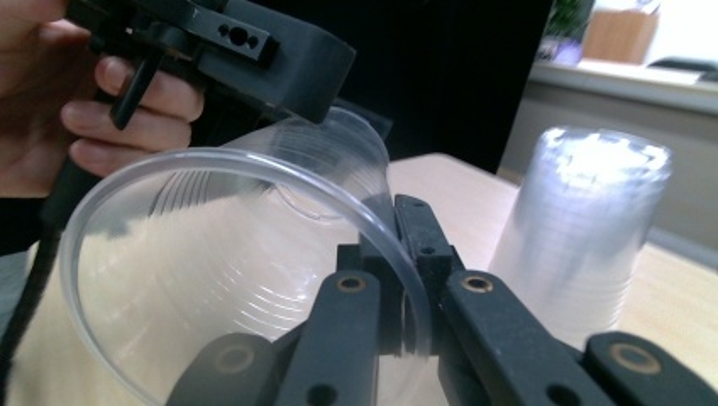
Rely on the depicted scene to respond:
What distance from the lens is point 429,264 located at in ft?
0.265

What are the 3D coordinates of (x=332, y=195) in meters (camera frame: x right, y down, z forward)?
(-0.005, -0.001, 0.075)

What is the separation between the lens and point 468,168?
64.1cm

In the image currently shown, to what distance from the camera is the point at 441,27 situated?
94.5cm

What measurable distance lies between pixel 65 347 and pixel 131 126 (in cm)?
21.3

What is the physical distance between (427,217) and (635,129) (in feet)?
5.213

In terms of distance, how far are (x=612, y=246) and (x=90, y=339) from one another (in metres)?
0.186

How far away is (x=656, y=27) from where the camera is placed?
163.3 cm

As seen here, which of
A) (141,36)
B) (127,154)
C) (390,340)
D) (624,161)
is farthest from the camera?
(127,154)

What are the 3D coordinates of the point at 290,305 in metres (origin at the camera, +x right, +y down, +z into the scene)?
(-0.032, 0.049, 0.174)

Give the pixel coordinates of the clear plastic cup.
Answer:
(229, 279)

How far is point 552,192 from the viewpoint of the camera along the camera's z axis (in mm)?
156

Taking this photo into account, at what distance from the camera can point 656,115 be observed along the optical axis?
1.260m

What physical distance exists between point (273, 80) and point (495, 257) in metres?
0.143

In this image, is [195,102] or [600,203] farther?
[195,102]

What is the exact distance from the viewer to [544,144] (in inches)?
6.67

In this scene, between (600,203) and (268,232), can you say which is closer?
(600,203)

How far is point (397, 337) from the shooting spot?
8.3 centimetres
